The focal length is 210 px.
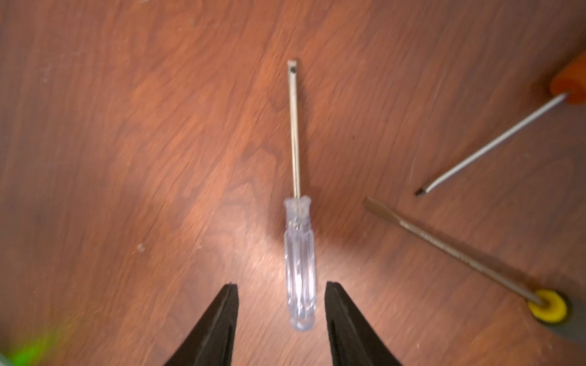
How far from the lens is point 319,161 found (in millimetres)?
123

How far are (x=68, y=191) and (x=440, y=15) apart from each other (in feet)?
0.843

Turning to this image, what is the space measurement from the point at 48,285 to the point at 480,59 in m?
0.322

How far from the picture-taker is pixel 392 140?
116 mm

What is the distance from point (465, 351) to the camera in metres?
0.124

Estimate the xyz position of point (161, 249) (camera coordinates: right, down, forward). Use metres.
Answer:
(-0.087, 0.044, 0.144)

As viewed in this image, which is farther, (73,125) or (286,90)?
(73,125)

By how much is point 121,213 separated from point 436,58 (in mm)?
216

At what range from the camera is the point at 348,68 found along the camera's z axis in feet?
0.376

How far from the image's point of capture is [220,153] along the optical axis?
130 millimetres

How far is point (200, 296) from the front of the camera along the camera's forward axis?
0.145 m

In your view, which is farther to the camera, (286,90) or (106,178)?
(106,178)

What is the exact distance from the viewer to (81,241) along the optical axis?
15.2cm

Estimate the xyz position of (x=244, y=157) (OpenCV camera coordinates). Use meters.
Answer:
(-0.026, -0.014, 0.128)

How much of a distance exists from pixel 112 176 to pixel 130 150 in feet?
0.074

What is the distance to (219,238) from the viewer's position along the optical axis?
0.137 m
